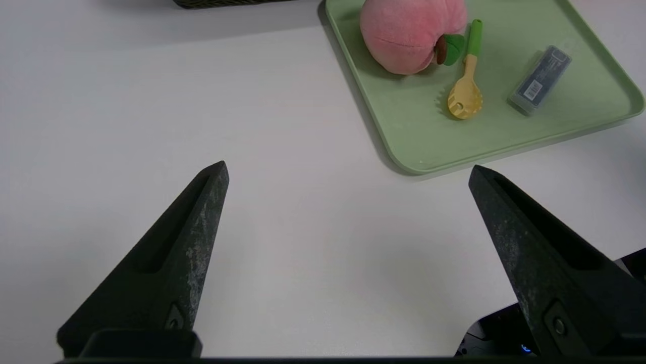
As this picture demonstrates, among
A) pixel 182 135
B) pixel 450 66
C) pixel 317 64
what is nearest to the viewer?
pixel 182 135

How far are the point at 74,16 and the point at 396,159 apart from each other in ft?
1.24

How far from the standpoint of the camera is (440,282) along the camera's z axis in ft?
0.98

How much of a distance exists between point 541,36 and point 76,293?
0.62 meters

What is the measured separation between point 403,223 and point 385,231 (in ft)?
0.07

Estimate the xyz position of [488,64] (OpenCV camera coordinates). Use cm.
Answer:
(21.5, -15.3, 41.7)

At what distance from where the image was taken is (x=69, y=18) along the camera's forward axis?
34.8 centimetres

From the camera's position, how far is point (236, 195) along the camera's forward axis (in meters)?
0.30

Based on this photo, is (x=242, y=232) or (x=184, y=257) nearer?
(x=184, y=257)

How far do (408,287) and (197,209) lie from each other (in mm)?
244

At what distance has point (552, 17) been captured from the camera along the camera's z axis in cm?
47.8

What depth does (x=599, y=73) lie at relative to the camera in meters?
0.45

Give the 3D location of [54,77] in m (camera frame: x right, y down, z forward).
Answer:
(-0.265, -0.105, 0.319)

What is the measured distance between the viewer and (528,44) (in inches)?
17.55

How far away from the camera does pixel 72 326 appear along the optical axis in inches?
2.47

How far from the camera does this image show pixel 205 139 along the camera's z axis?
31.8cm

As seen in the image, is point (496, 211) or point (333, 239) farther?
point (333, 239)

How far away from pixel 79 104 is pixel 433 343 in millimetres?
395

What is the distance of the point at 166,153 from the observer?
30.6cm

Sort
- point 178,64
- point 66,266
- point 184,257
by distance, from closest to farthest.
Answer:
point 184,257 < point 66,266 < point 178,64

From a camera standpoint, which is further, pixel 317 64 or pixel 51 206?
pixel 317 64

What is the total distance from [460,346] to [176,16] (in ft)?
1.48

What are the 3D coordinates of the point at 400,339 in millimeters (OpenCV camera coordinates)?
(67, 132, 276)
